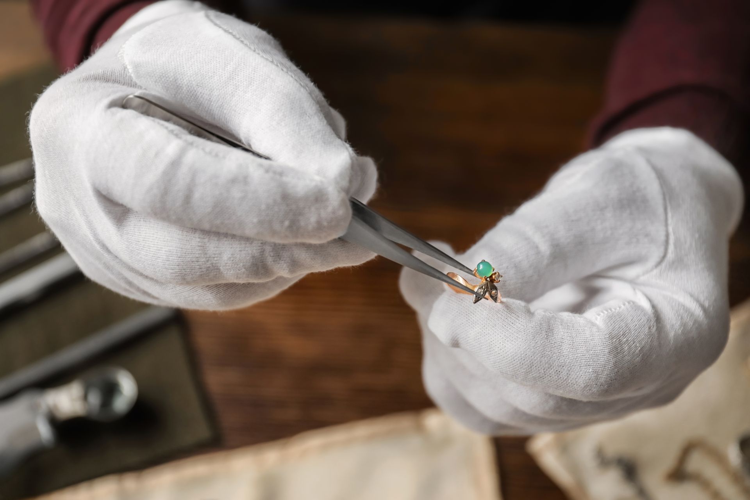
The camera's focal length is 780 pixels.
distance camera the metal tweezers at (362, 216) approximately 0.233 metres
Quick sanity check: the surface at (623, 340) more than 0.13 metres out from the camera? yes
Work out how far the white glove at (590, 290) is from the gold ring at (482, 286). approximately 0.067 metres
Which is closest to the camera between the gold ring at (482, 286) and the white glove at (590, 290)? the gold ring
